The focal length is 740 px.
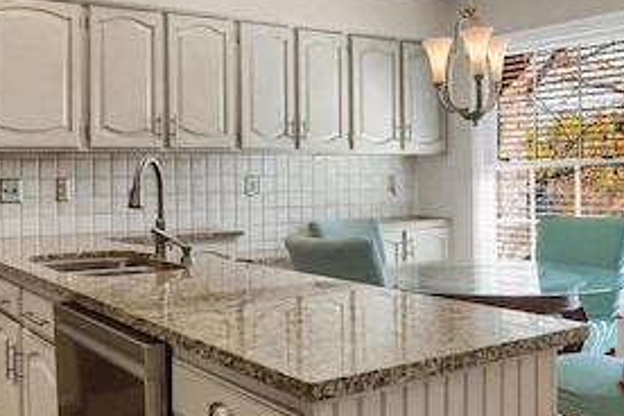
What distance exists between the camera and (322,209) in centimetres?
500

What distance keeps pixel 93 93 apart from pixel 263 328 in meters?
2.49

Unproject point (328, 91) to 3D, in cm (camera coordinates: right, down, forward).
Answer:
(9, -72, 460)

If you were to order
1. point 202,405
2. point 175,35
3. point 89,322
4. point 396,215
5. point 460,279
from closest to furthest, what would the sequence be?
point 202,405 < point 89,322 < point 460,279 < point 175,35 < point 396,215

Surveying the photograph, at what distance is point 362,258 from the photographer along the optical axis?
288cm

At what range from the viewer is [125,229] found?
160 inches

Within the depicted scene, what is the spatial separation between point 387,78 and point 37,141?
2.38m

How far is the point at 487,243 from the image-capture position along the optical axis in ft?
17.0

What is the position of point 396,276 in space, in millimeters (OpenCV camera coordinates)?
(352, 297, 3338)

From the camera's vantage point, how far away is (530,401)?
1.52 metres

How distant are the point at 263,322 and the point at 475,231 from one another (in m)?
3.80

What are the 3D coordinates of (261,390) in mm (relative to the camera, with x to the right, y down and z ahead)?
(-92, 310, 1278)

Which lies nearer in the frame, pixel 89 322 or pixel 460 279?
pixel 89 322

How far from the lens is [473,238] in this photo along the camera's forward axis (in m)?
5.20

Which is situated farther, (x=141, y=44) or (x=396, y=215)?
(x=396, y=215)

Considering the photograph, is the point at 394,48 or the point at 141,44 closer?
the point at 141,44

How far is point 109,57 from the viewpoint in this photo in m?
3.69

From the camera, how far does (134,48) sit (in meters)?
3.77

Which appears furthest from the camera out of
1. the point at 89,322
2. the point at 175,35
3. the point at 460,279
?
the point at 175,35

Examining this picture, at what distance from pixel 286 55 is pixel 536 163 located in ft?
5.70

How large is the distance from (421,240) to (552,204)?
83 centimetres

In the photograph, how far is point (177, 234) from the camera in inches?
162

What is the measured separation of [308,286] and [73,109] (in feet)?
6.58
